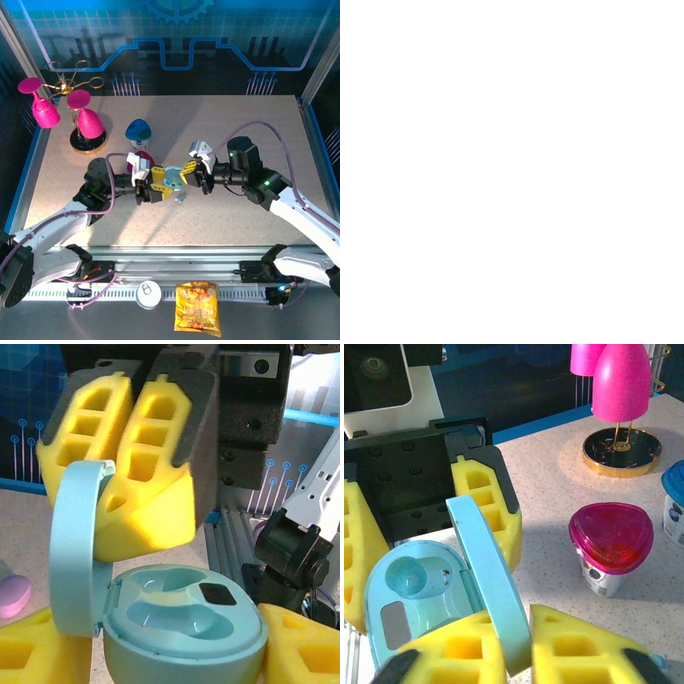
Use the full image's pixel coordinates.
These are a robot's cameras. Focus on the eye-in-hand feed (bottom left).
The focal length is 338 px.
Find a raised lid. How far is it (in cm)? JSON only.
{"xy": [74, 546], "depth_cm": 6.5}
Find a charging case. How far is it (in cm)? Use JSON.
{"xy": [187, 642], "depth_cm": 7.3}
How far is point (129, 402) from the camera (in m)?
0.125
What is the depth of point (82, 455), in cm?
11.6
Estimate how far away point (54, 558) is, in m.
0.065
